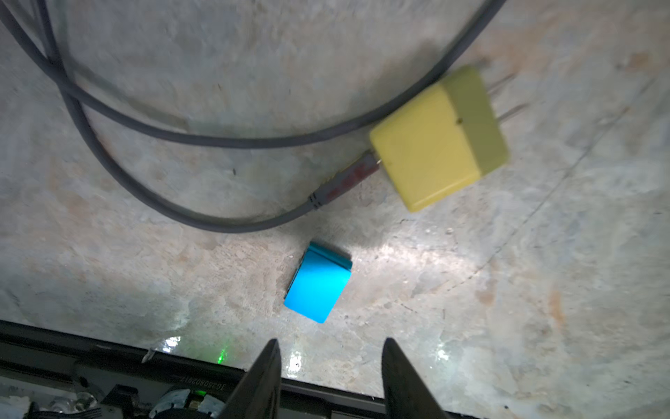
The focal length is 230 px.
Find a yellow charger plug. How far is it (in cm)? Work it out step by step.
Location: (438, 143)
Edge pixels: (418, 95), (466, 185)
Size in pixels = √((466 - 418)² + (185 - 95)²) = 102 px
Actual size ≈ 4.1 cm
Distance = focal length × actual size / size in pixels = 230 × 4.1 / 102 = 9.2 cm
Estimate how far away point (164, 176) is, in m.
0.135
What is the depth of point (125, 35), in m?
0.115
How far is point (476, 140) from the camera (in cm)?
9.5
